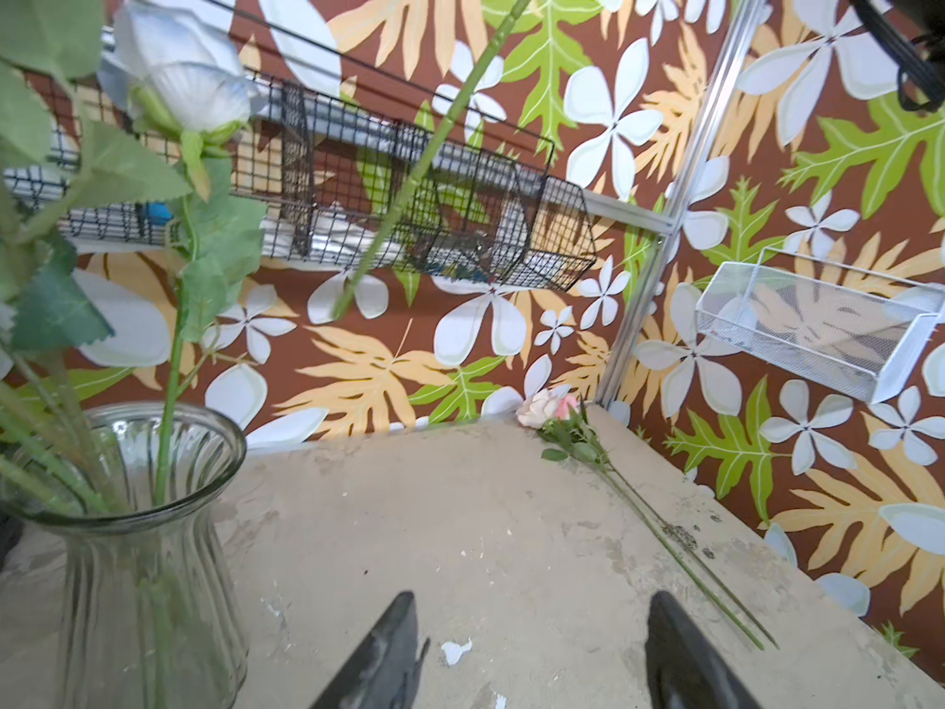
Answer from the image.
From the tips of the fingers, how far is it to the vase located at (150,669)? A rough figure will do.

It measures 30cm.

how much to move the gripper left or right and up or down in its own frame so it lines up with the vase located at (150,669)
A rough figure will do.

Go 23cm left and 17cm down.

